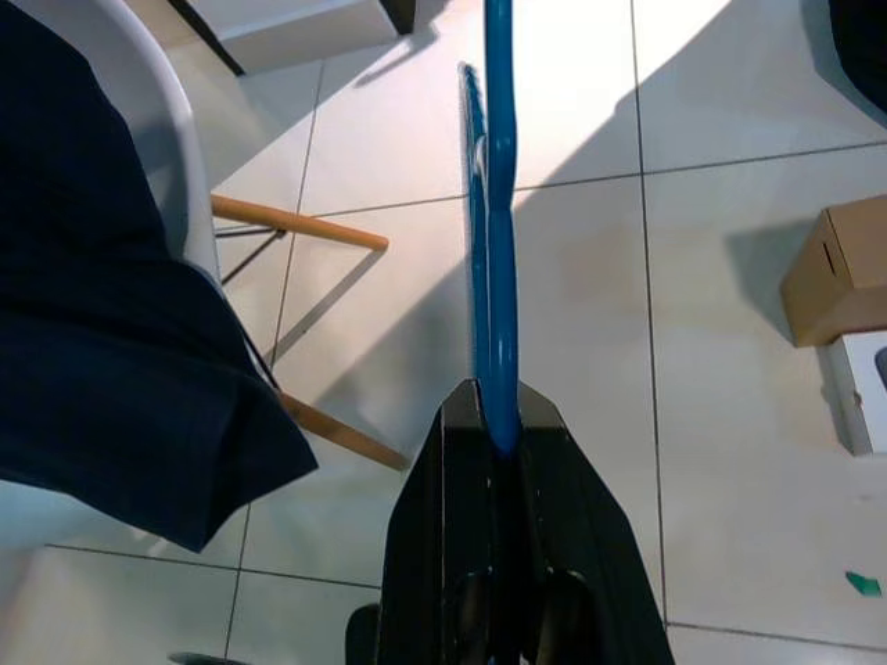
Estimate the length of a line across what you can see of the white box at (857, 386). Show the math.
Physical size ≈ 12.2 cm
Edge pixels: (857, 334), (857, 455)
Apparent size = 455 - 334 = 121 px
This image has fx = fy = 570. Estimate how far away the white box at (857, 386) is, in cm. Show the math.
Distance from the camera = focal length * physical size / apparent size = 570 * 12.2 / 121 = 57.5 cm
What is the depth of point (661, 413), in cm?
68.1
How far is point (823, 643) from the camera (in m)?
0.539
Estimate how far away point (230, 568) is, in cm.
83.9
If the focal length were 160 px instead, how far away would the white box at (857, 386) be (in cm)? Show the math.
Distance from the camera = focal length * physical size / apparent size = 160 * 12.2 / 121 = 16.1 cm
